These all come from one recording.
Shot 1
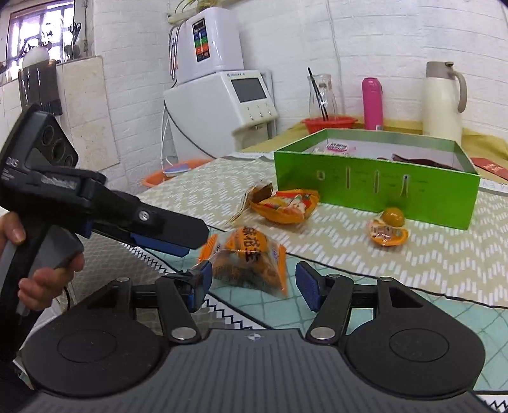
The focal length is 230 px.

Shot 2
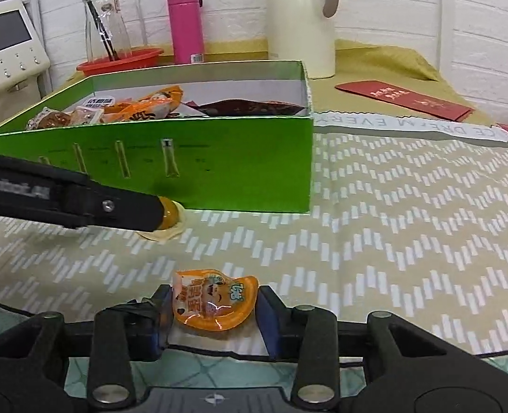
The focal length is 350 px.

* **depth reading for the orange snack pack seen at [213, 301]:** 13.7 centimeters
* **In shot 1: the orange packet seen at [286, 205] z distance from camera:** 26.5 centimeters
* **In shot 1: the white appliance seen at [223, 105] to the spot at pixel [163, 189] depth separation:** 30.5 centimeters
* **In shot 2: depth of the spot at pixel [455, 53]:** 63.7 centimeters
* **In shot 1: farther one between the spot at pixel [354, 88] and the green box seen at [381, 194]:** the spot at pixel [354, 88]
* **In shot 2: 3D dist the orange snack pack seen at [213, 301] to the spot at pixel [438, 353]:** 9.1 centimeters
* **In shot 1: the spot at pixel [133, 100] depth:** 93.2 centimeters
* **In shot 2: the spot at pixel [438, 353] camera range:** 6.9 centimeters
